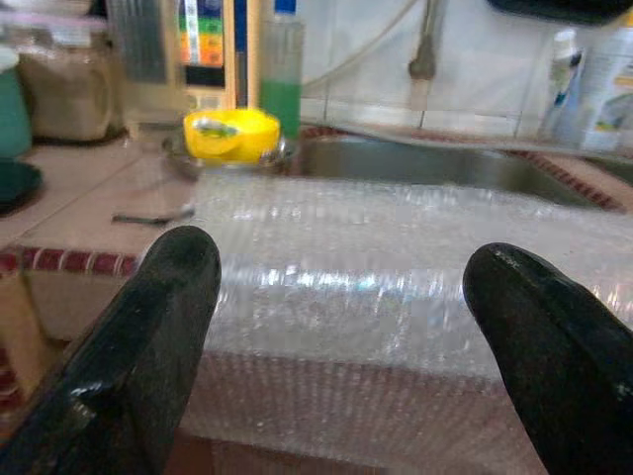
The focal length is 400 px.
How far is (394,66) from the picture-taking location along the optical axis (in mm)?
731

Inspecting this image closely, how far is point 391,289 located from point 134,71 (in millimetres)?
445

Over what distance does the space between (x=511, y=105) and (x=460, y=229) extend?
1.835 feet

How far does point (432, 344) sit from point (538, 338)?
0.207 m

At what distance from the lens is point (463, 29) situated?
704 millimetres

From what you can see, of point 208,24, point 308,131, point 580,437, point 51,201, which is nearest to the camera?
point 580,437

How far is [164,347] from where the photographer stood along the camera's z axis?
67 mm

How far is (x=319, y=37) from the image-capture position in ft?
2.325

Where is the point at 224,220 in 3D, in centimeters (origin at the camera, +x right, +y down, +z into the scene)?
(-7.6, -1.4, 32.0)

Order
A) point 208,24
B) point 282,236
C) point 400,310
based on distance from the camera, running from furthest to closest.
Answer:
point 208,24 → point 282,236 → point 400,310

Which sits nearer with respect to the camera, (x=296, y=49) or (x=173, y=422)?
(x=173, y=422)

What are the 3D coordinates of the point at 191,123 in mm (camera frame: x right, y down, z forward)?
(-125, -113, 390)

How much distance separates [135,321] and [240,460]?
1.594ft

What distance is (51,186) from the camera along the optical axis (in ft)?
1.287

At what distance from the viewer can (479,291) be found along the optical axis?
9.9cm

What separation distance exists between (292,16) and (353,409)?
50.3cm

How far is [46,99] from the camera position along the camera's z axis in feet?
1.524

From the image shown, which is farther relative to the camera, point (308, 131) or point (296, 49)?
point (308, 131)

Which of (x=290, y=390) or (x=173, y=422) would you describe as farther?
(x=290, y=390)

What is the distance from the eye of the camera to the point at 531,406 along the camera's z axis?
77 millimetres

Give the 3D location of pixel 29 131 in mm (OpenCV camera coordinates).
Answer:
(-330, -122, 451)

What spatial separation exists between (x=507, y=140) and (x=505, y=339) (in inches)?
30.32

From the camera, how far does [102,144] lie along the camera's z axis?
1.691 ft
